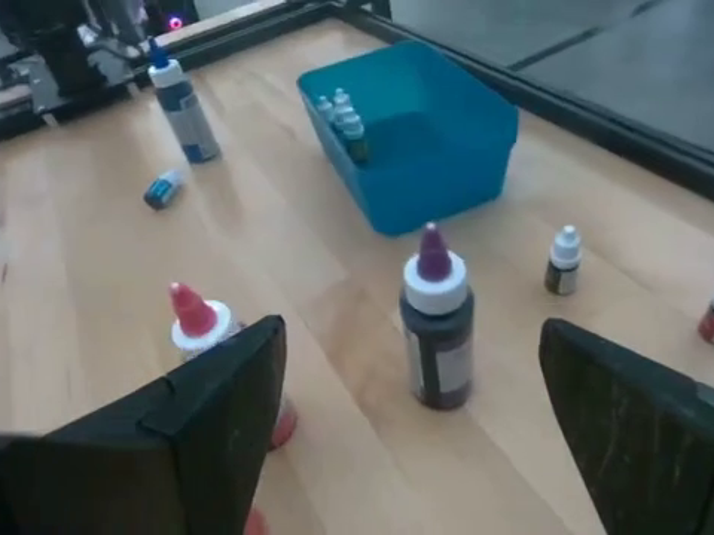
fingertips to the dark purple-tipped bottle at pixel (x=436, y=330) along approach axis (cm) = 9.4
the dark purple-tipped bottle at pixel (x=436, y=330) lateral offset from jaws (cm) = right by 1.8
